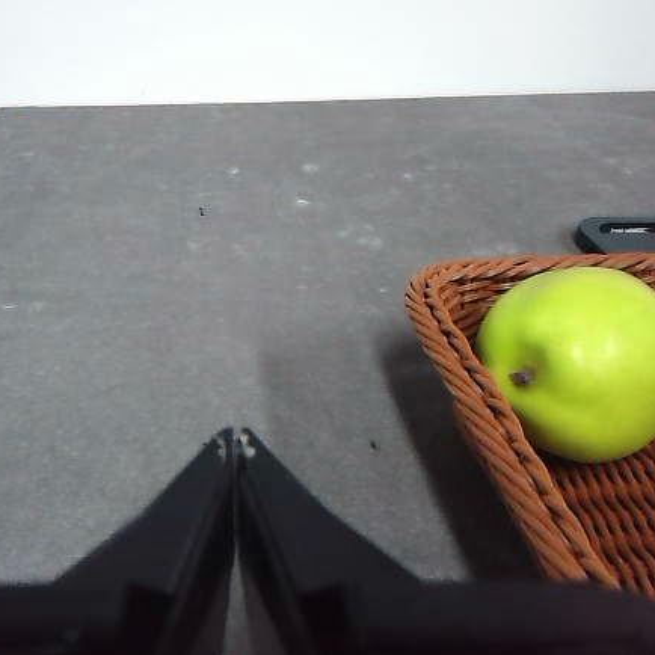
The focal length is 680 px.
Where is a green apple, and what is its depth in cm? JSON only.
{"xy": [583, 349], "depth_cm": 23.7}
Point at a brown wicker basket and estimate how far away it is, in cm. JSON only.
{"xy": [621, 522], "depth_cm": 25.0}
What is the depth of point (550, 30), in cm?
73.3
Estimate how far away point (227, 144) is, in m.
0.642
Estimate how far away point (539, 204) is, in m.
0.520
